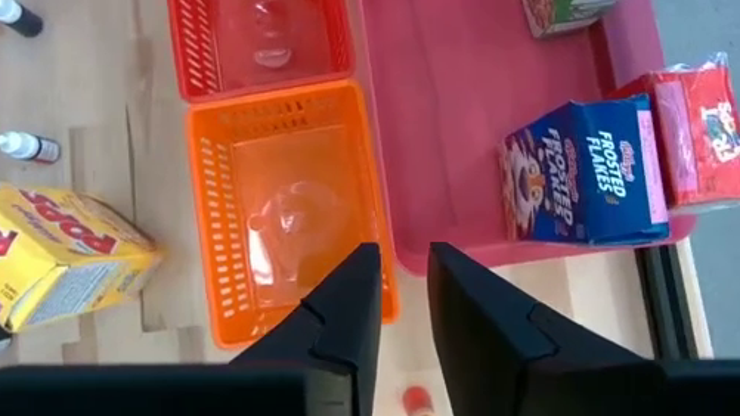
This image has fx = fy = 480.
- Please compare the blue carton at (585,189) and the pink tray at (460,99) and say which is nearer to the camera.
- The blue carton
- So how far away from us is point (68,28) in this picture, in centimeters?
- 35.9 cm
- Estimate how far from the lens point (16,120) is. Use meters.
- 0.353 m
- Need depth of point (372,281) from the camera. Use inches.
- 3.3 in
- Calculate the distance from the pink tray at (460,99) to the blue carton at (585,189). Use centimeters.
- 15.3 cm
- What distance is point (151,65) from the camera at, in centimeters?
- 35.8 cm
